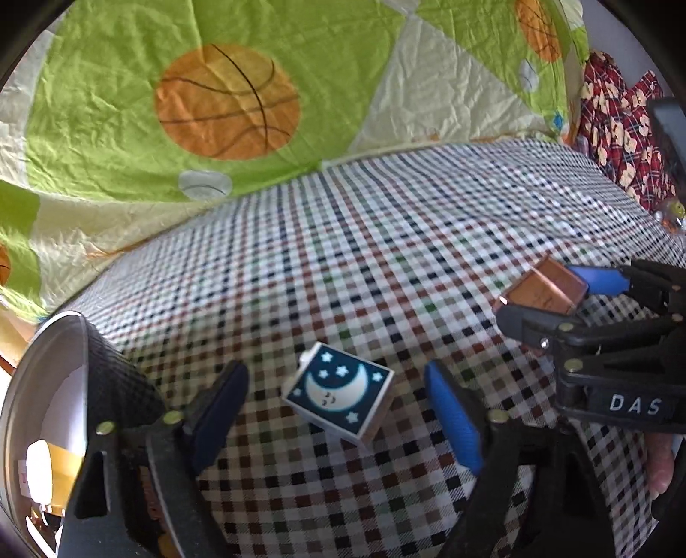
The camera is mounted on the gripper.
Pixel (396,272) lies at roughly 17.9 centimeters from the camera.
The photo places pixel (300,286) at a depth of 18.7 centimeters.
Taking depth into account, pixel (243,182) and pixel (275,330) are 22.8 centimeters apart.
